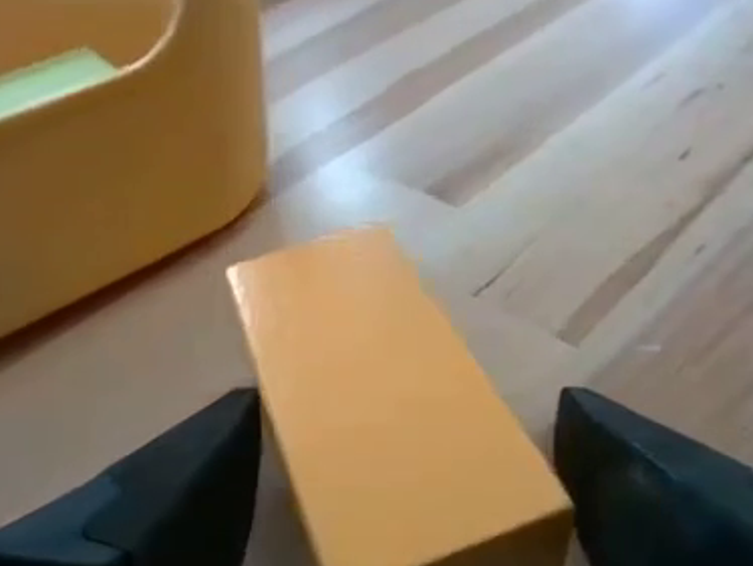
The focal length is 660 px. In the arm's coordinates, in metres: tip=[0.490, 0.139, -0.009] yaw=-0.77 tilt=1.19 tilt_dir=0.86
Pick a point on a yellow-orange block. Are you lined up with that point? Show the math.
Yellow-orange block: at (431, 502)
Where the gripper would land, going straight down: (418, 422)
Error right in the image ~ 0.001 m
Error up in the image ~ -0.028 m
Image right, in the arm's axes = (cos(yaw), sin(yaw)) = (cos(-0.77), sin(-0.77)) = (0.718, -0.696)
Image up, in the arm's axes = (-sin(yaw), cos(yaw)) = (0.696, 0.718)
Move = error right * image right + error up * image up = 0.001 * (0.718, -0.696) + (-0.028) * (0.696, 0.718) = (-0.019, -0.021) m
Goal = tip + move = (0.490, 0.139) + (-0.019, -0.021) = (0.471, 0.118) m
Distance to move = sqrt((-0.019)**2 + (-0.021)**2) = 0.028 m
Lined up (within 0.02 m)? 0.028 >= 0.02, so no
